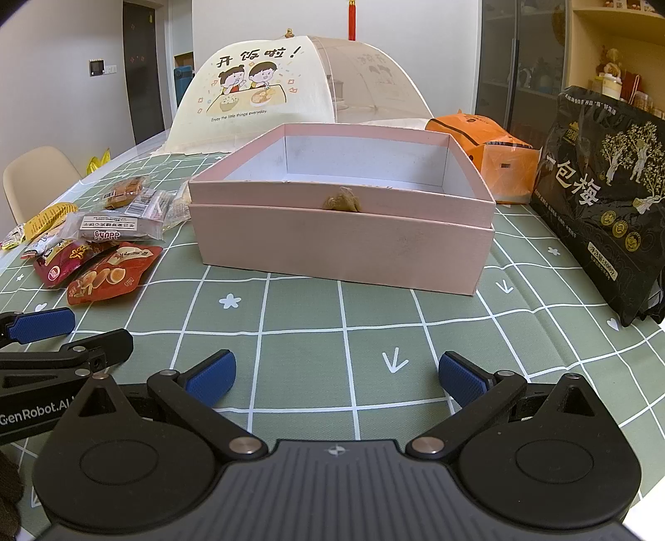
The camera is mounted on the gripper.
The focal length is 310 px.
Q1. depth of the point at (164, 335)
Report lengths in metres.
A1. ~0.164 metres

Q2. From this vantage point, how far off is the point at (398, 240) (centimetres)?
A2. ~17.8 centimetres

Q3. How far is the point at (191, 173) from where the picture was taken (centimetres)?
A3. ~40.2 centimetres

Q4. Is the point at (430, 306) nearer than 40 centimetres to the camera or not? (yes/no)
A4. yes

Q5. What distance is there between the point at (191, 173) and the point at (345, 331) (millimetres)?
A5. ~368 millimetres

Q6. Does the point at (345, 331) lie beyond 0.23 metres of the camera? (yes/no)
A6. no

